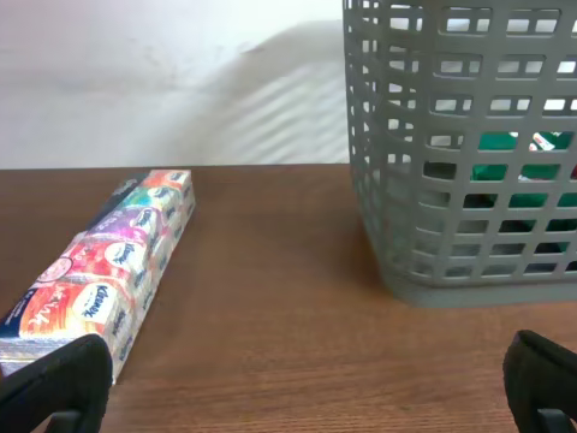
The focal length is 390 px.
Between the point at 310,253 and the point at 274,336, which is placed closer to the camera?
the point at 274,336

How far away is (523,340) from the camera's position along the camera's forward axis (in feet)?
0.279

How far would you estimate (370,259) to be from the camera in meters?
0.408

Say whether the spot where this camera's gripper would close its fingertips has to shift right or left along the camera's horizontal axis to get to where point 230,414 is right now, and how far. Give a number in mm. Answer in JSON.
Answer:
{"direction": "left", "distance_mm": 45}

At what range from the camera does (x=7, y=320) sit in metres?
0.268

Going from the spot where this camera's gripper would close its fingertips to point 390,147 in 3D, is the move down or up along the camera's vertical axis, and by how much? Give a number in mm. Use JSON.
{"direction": "up", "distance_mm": 84}

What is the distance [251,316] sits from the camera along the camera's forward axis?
342mm

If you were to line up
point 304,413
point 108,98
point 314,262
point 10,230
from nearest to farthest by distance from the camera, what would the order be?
point 304,413, point 314,262, point 10,230, point 108,98

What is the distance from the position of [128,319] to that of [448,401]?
0.243m

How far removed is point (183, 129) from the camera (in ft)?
1.968

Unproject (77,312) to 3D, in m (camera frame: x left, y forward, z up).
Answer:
(0.140, 0.269, -0.064)

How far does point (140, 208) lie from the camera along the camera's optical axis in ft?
1.272

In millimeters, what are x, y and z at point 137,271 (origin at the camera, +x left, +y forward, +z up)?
(121, 325, -44)

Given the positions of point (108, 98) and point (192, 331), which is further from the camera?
point (108, 98)

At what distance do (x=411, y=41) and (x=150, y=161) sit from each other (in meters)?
0.495

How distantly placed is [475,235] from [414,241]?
0.045 metres

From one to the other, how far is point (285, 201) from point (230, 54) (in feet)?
0.717

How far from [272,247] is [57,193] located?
330mm

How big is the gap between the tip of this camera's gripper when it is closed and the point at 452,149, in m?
0.196

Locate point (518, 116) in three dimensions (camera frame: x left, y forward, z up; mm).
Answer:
(-140, 226, 61)

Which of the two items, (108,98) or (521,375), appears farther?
(108,98)

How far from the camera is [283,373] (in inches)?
11.48

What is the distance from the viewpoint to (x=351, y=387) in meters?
0.279

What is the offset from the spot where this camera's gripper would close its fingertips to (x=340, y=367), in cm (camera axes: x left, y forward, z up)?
(-3.4, 20.0, -8.1)

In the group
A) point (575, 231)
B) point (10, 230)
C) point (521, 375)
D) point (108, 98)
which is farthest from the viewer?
point (108, 98)

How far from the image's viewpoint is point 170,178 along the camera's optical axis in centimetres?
45.6

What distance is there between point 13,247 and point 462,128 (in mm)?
466
